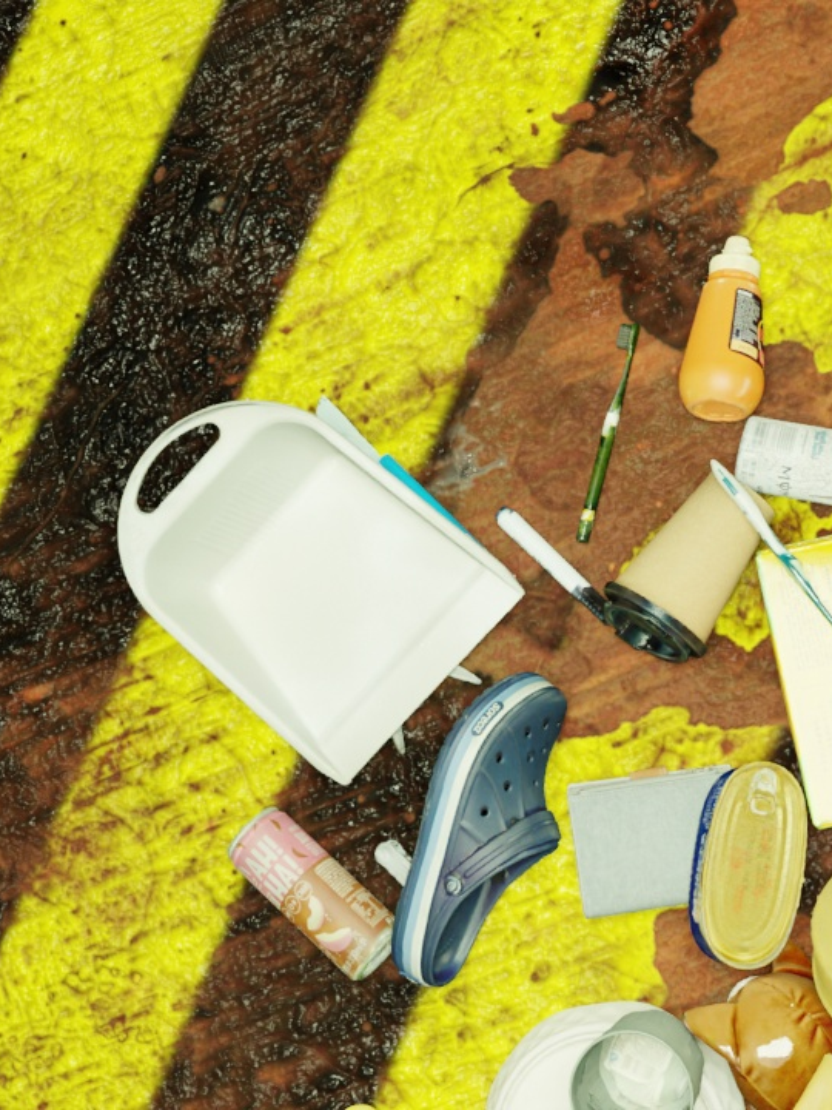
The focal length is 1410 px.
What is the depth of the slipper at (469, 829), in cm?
107.5
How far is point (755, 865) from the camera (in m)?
1.014
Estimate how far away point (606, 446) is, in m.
1.145
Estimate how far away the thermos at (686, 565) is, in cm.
108.7
